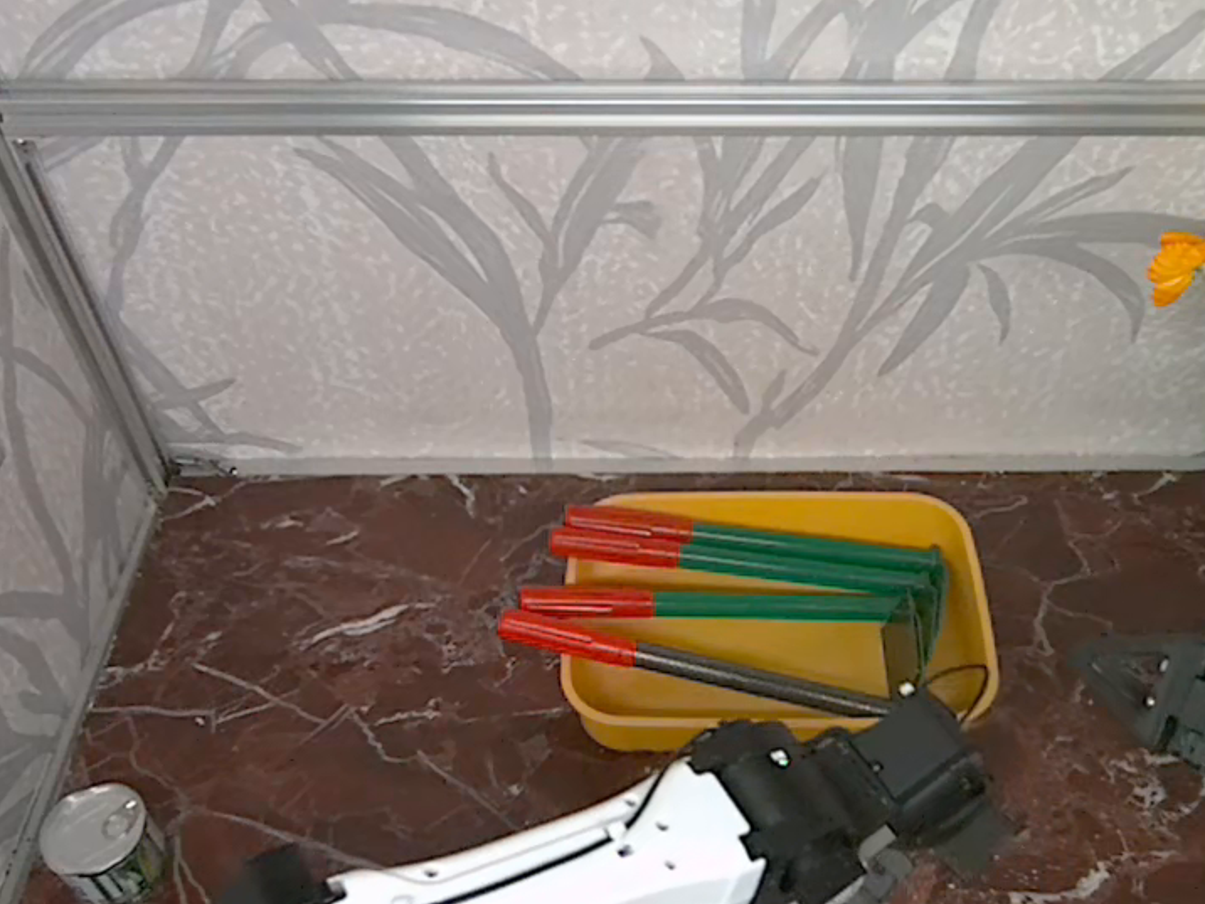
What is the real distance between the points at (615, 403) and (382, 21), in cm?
41.3
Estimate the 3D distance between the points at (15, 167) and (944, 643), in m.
0.847
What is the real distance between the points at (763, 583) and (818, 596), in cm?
6.0
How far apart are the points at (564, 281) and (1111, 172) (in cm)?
48.0
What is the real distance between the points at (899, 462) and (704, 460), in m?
0.199
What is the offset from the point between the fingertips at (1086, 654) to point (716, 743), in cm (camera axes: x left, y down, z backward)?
22.3, 3.1, 16.1
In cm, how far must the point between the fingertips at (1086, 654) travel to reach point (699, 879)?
32.0
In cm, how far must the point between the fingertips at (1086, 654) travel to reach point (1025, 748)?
32.3
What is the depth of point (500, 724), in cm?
104.8
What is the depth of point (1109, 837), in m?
0.981
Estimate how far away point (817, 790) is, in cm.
56.9
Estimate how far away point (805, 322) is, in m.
1.150
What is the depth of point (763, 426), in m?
1.243
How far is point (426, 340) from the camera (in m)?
1.163
